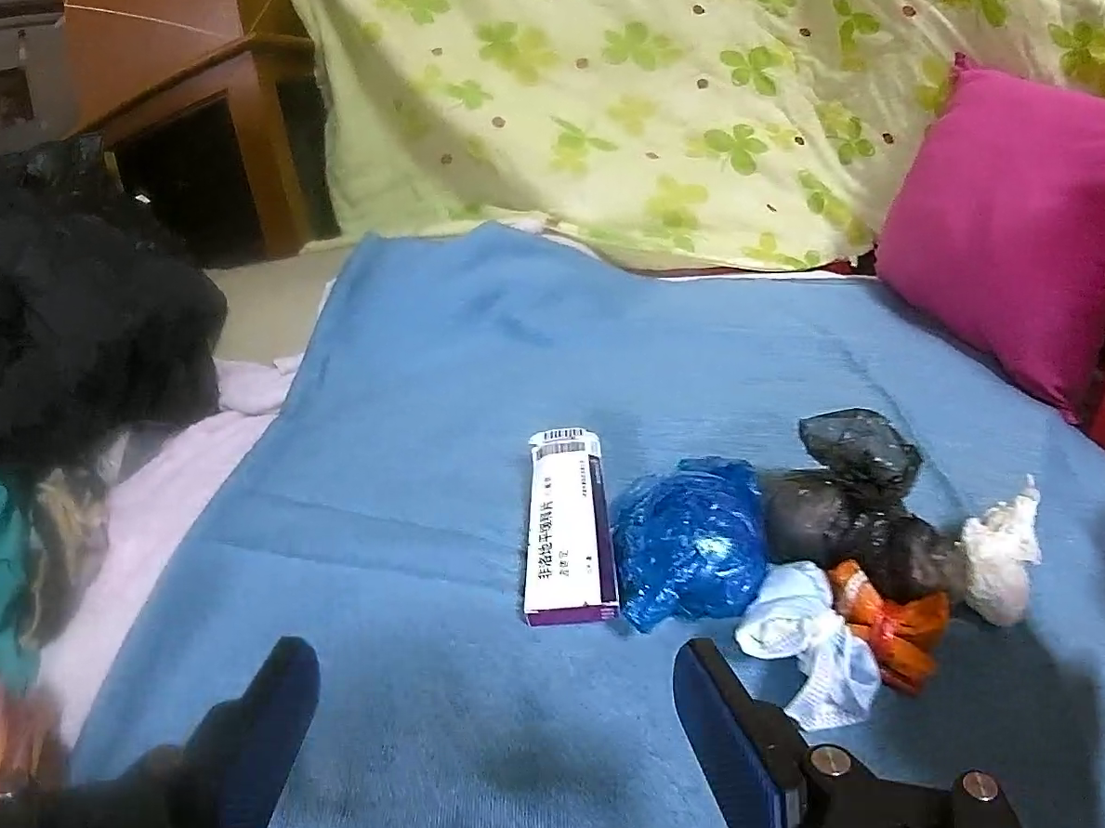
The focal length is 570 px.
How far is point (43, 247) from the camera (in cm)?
33.7
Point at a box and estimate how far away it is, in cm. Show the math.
Position in the image: (569, 529)
Opposite edges: (527, 529), (609, 523)
Span in the image = sqrt((609 - 527)**2 + (529 - 523)**2) = 82 px
Physical span ~ 4.3 cm
Depth = focal length * physical span / span in the image = 570 * 4.3 / 82 = 29.9 cm
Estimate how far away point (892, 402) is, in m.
0.358
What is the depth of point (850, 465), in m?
0.240
